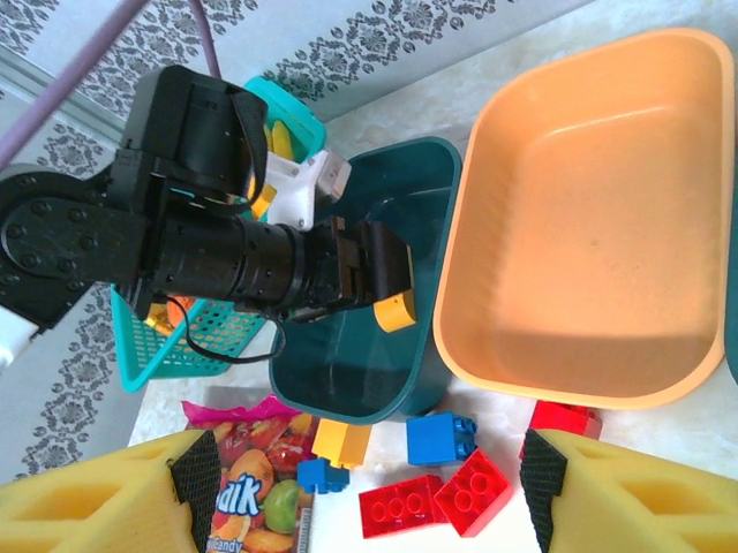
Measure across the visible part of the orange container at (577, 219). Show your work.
Actual span ≈ 16.2 cm
Edges: (456, 208), (730, 223)
Apparent span = √((730 - 456)² + (223 - 208)²) = 274 px
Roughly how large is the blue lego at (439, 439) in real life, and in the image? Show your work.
Actual span ≈ 4.8 cm
Edges: (407, 439), (475, 439)
Apparent span = 475 - 407 = 68 px
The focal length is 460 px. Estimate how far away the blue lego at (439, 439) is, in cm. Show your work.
Depth = focal length × actual span / apparent span = 460 × 4.8 / 68 = 32.5 cm
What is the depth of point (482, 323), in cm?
34.5
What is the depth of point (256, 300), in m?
0.300
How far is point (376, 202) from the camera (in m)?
0.482
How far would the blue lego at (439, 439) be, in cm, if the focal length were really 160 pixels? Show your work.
Depth = focal length × actual span / apparent span = 160 × 4.8 / 68 = 11.3 cm
